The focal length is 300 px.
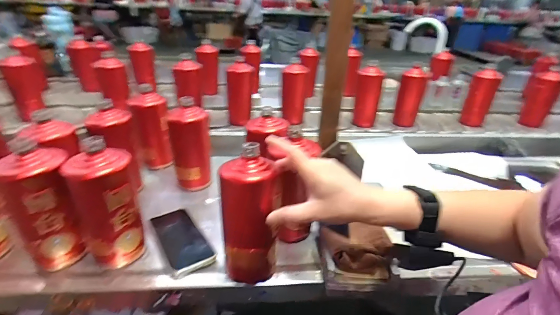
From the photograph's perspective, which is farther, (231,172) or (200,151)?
(200,151)

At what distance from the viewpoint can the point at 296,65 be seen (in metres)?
0.847

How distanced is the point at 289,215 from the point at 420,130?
0.707 m

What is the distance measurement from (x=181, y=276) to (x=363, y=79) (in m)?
0.921

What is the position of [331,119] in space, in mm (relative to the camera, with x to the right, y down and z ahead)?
(103, -75, 588)

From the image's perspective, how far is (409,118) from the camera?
3.321 ft

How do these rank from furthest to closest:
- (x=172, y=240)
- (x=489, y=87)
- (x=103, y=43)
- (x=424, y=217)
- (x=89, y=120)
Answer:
1. (x=103, y=43)
2. (x=489, y=87)
3. (x=89, y=120)
4. (x=172, y=240)
5. (x=424, y=217)

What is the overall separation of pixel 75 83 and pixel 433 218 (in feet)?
4.325

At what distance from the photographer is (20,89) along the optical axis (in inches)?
32.42

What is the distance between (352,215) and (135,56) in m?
1.012

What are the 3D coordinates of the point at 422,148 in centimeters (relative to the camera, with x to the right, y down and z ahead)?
(41.5, -2.5, 85.8)

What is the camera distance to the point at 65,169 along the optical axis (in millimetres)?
380

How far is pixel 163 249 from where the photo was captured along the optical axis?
1.591 feet

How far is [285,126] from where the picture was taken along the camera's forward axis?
532mm

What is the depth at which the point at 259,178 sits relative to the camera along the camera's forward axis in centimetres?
36.9

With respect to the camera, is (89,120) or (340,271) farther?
(89,120)

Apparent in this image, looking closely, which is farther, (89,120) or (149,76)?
(149,76)

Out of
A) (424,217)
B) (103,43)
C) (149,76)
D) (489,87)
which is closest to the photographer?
(424,217)

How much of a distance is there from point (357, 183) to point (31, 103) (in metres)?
0.966

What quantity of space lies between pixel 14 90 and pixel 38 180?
0.650m

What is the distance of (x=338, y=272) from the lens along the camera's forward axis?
0.430m

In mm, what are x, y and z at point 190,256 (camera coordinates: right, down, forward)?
(-142, 157, 470)

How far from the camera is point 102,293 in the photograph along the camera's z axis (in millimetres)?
405
